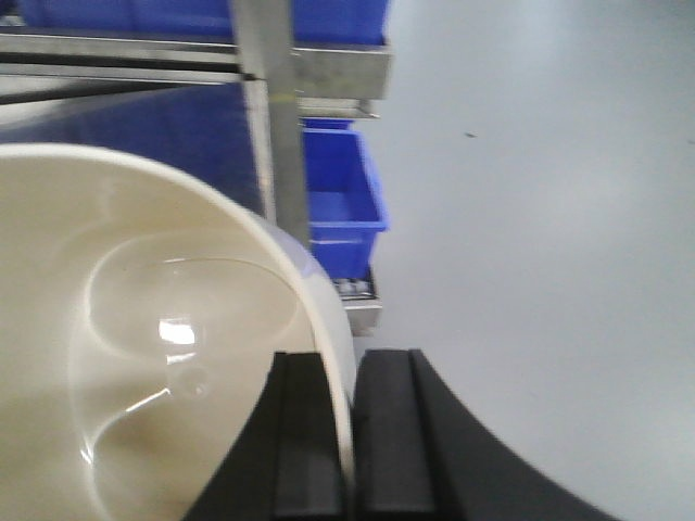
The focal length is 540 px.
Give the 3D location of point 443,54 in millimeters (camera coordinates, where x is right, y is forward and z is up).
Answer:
(416, 2325, 812)

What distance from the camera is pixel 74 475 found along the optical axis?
6.39 inches

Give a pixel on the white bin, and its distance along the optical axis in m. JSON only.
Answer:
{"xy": [140, 357], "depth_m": 0.174}

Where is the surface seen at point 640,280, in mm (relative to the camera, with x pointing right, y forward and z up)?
(776, 1435, -100)

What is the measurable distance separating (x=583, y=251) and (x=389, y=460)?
5.195ft

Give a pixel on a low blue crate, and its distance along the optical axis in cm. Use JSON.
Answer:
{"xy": [342, 200], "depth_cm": 146.9}

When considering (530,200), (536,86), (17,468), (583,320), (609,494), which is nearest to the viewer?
(17,468)

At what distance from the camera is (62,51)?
24.36 inches

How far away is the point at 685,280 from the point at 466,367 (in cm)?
66.4

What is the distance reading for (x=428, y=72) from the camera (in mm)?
2206

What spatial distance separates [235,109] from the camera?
0.59 meters

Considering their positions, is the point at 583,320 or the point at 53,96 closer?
the point at 53,96

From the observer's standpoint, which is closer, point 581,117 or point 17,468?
point 17,468

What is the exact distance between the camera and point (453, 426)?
85mm

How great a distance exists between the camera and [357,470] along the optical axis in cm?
8.3

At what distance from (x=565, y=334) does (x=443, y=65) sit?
1348mm

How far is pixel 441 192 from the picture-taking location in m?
1.68

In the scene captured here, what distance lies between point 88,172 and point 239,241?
0.161 ft

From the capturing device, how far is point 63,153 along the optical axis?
0.375 ft
